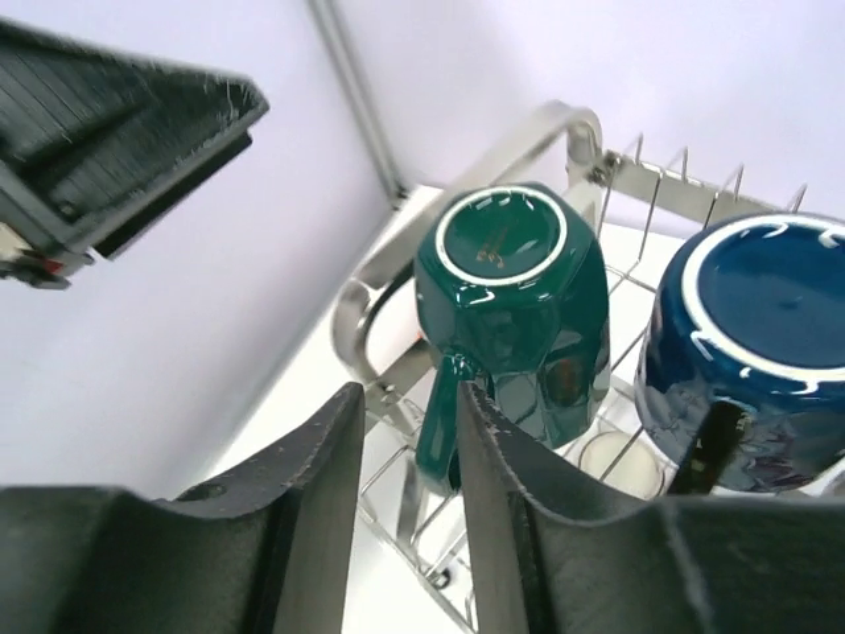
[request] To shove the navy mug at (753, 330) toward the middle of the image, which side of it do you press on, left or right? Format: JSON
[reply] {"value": "right"}
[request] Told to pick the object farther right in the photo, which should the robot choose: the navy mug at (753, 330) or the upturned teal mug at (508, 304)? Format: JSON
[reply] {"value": "the navy mug"}
